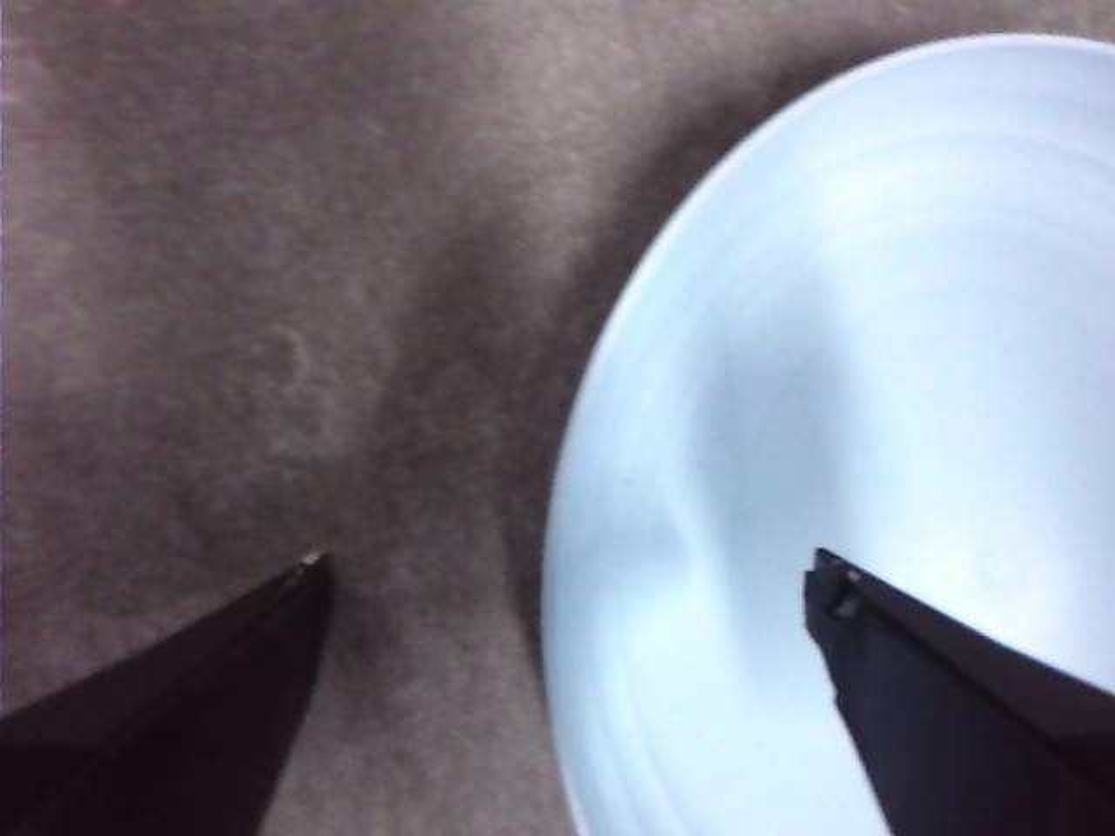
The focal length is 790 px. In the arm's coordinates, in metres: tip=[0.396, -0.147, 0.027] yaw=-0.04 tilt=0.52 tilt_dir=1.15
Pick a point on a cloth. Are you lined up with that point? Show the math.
Cloth: at (323, 242)
Going straight down, the gripper lands at: (567, 578)
Error right in the image ~ -0.042 m
Error up in the image ~ 0.059 m
Image right, in the arm's axes = (cos(yaw), sin(yaw)) = (cos(-0.04), sin(-0.04)) = (0.999, -0.040)
Image up, in the arm's axes = (-sin(yaw), cos(yaw)) = (0.040, 0.999)
Move = error right * image right + error up * image up = -0.042 * (0.999, -0.040) + 0.059 * (0.040, 0.999) = (-0.040, 0.061) m
Target = tip + move = (0.396, -0.147) + (-0.040, 0.061) = (0.356, -0.086) m
Distance to move = sqrt((-0.040)**2 + 0.061**2) = 0.073 m
Lined up (within 0.02 m)? 0.073 >= 0.02, so no
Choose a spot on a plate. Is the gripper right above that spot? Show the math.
Plate: at (854, 357)
Going straight down, the gripper lands at: (567, 578)
Error right in the image ~ 0.060 m
Error up in the image ~ 0.042 m
Image right, in the arm's axes = (cos(yaw), sin(yaw)) = (cos(-0.04), sin(-0.04)) = (0.999, -0.040)
Image up, in the arm's axes = (-sin(yaw), cos(yaw)) = (0.040, 0.999)
Move = error right * image right + error up * image up = 0.060 * (0.999, -0.040) + 0.042 * (0.040, 0.999) = (0.062, 0.040) m
Target = tip + move = (0.396, -0.147) + (0.062, 0.040) = (0.458, -0.107) m
Distance to move = sqrt(0.062**2 + 0.040**2) = 0.074 m
Lined up (within 0.02 m)? 0.074 >= 0.02, so no
